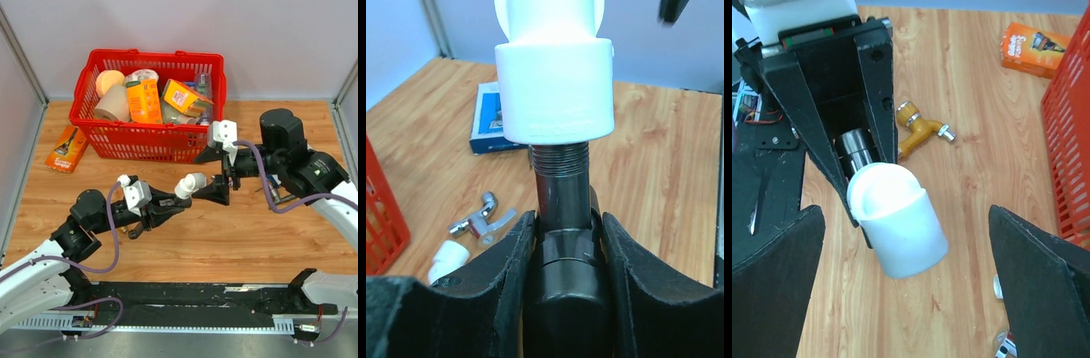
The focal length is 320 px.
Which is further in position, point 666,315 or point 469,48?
point 469,48

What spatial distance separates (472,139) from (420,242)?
188 mm

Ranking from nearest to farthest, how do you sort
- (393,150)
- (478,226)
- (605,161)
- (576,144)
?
(576,144) < (478,226) < (605,161) < (393,150)

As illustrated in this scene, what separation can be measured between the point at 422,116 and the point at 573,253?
652 millimetres

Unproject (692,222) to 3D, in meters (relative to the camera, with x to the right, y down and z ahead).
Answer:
(0.207, 0.060, 0.436)

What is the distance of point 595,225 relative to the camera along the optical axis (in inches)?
4.91

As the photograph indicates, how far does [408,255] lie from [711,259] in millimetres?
403

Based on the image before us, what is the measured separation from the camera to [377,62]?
0.742 meters

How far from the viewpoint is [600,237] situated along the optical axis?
12.4 cm

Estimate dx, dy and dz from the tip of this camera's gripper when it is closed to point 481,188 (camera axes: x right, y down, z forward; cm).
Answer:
(-11.1, -0.4, 37.5)

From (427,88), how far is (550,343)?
0.768 metres

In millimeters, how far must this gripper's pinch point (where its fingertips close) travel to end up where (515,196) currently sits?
360

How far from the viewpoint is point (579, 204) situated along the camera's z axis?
11.0cm

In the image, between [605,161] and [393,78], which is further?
[393,78]

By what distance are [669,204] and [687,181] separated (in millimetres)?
59

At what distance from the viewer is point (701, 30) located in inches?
24.66

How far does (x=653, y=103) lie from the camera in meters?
0.636

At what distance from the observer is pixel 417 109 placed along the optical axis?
701mm

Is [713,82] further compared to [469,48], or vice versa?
[469,48]

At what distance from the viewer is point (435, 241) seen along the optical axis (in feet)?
1.518

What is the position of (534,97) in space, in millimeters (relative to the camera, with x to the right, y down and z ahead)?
(-3, -23, 91)

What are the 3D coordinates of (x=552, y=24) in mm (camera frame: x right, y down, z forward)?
(2, -41, 87)

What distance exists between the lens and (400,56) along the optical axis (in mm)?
795

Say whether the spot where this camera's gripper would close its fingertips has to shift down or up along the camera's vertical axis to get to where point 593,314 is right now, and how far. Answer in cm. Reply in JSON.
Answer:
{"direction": "down", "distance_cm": 1.7}

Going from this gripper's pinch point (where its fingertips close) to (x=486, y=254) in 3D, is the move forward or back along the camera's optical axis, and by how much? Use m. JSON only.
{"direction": "back", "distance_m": 0.052}

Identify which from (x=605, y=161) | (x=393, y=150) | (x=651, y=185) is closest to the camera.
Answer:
(x=651, y=185)

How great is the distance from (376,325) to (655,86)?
726 mm
